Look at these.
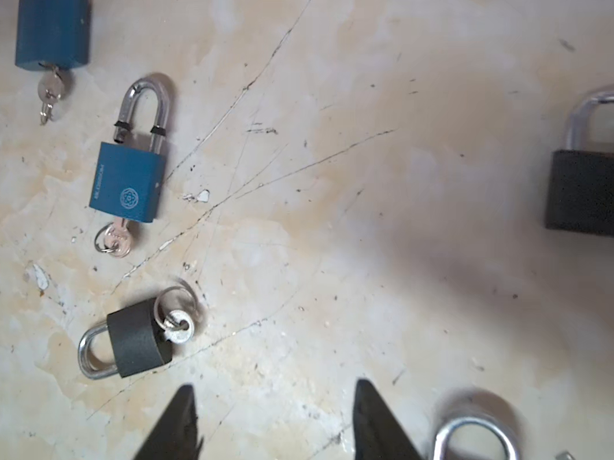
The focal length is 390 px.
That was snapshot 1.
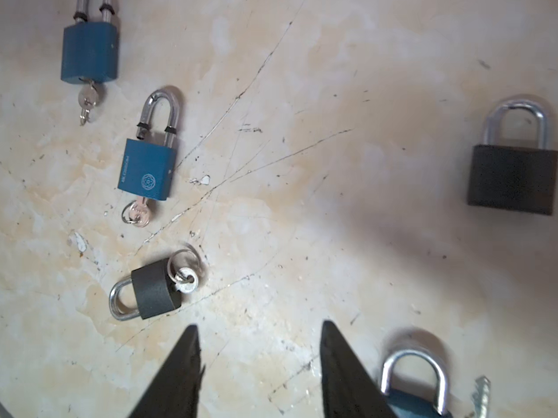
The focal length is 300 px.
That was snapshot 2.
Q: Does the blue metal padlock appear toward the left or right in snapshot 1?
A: Left
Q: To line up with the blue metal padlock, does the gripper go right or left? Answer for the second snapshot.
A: Left
